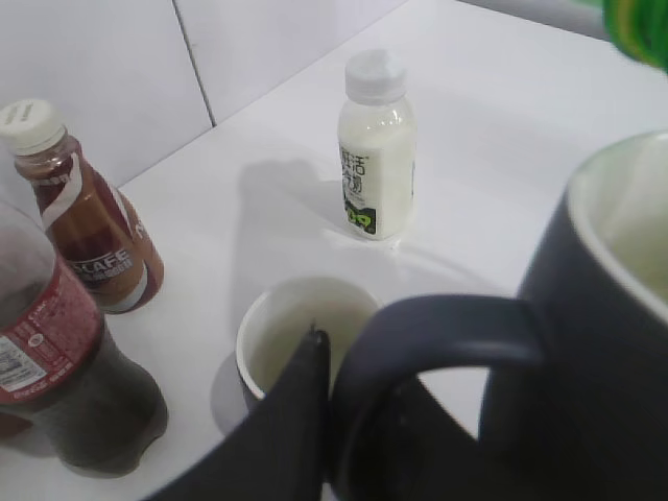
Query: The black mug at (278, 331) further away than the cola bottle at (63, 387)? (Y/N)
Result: Y
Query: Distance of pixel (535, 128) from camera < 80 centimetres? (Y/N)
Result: Y
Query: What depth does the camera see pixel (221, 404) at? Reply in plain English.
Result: The depth is 32.9 centimetres.
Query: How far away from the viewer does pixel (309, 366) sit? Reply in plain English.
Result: Roughly 9.8 centimetres.
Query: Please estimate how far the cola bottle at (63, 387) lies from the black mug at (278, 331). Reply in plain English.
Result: My estimate is 10.8 centimetres.
